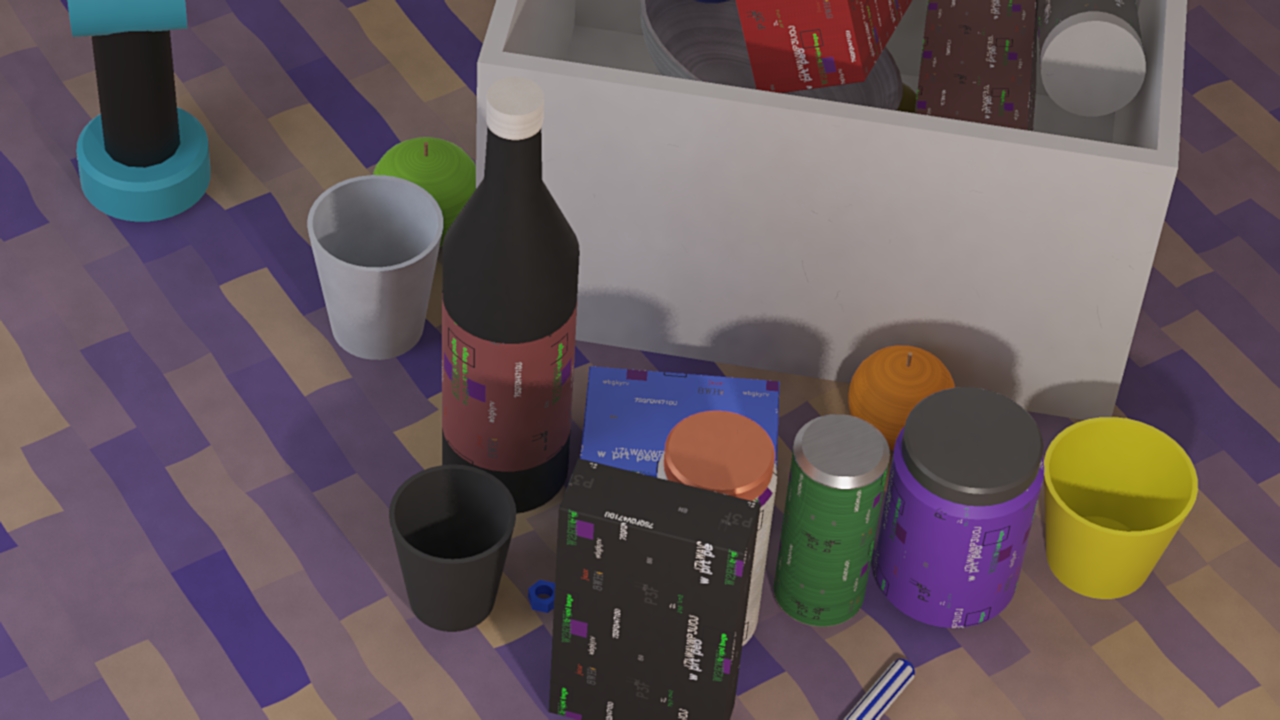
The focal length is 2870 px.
Query: What is the distance between the camera and the bottle located at (510, 311)? Roughly is fine.
Result: Roughly 1.6 m.
Query: What's the z-distance of the cup located at (1113, 495) from the camera? Roughly is fine.
Result: Roughly 1.7 m.
Query: distance from camera to the jar located at (959, 507)? Roughly is fine.
Result: Roughly 1.6 m.
Query: Is the point at (767, 334) out past 0.7 m from the camera? Yes or no?
Result: Yes.
Query: What is the distance between the camera and the box located at (649, 597)? Roughly is fine.
Result: Roughly 1.5 m.
